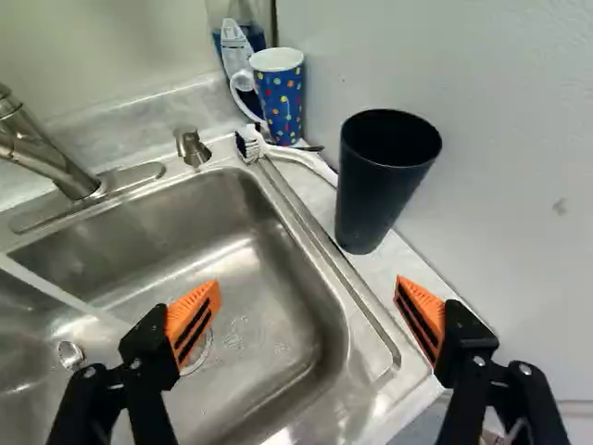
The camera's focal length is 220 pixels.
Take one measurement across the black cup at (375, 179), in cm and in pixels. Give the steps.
True size: about 7.9 cm
Opposite edges: (340, 156), (408, 200)
Size in pixels = sqrt((408 - 340)^2 + (200 - 156)^2) = 81 px
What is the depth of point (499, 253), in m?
0.220
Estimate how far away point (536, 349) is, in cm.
22.6
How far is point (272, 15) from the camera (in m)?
0.396
